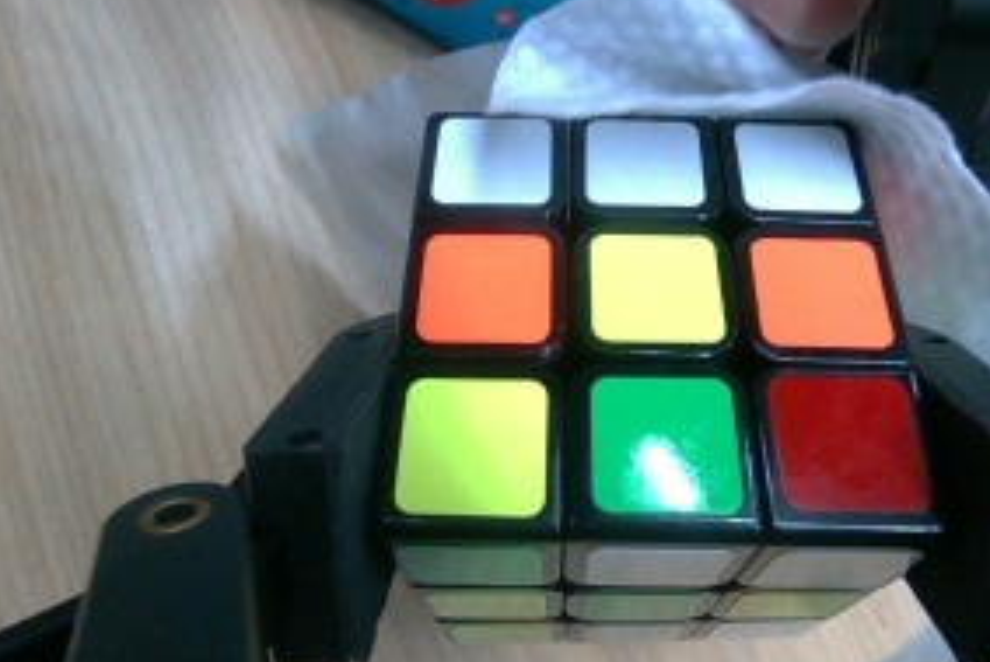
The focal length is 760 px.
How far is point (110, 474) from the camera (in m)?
0.135
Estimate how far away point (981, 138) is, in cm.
9.8
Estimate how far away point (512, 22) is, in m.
0.236
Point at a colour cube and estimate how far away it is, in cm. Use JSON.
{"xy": [655, 478], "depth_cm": 7.5}
